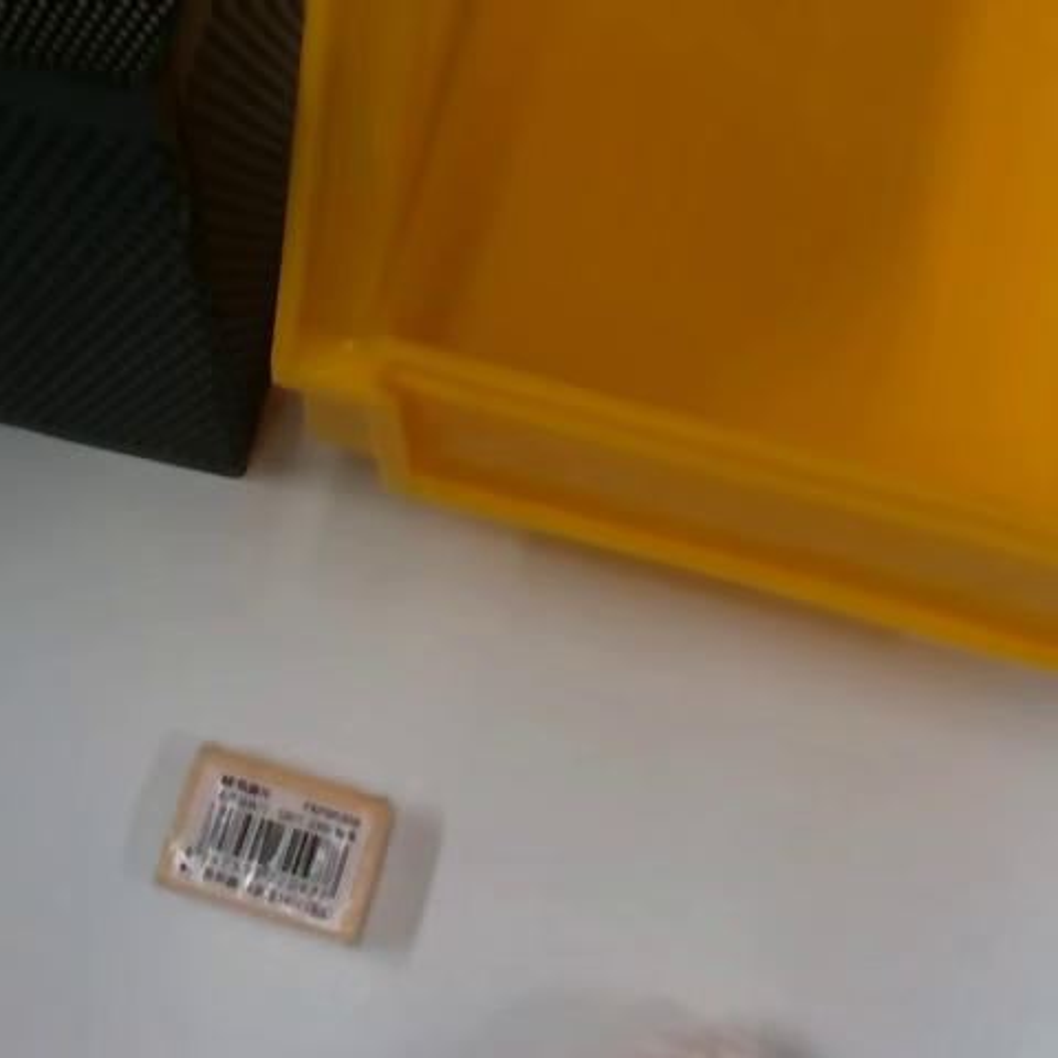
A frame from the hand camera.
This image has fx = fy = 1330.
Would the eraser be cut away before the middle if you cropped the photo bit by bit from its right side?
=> No.
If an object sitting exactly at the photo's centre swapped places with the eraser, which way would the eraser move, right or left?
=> Right.
